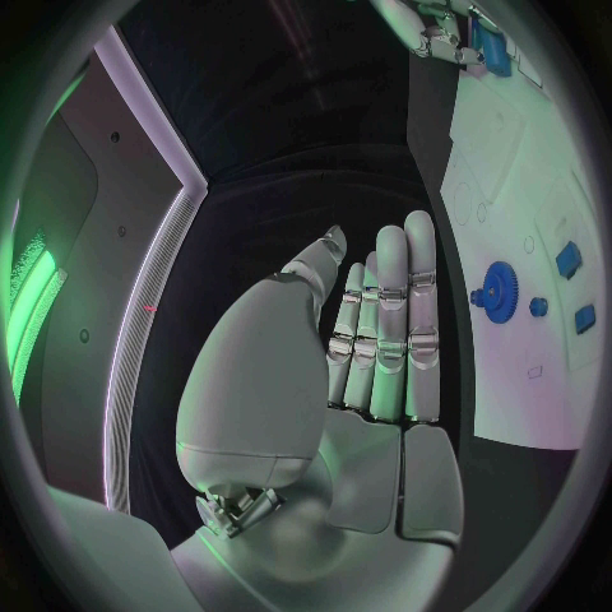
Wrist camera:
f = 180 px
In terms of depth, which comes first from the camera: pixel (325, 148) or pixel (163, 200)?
pixel (325, 148)
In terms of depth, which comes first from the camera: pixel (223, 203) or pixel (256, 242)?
pixel (256, 242)
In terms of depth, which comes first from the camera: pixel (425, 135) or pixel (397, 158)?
pixel (425, 135)
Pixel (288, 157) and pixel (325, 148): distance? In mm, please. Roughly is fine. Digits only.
288
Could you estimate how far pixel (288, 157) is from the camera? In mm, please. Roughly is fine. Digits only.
1103
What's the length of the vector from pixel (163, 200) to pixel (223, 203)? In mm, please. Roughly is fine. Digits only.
657
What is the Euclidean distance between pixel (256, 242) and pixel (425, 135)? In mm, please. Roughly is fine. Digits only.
823
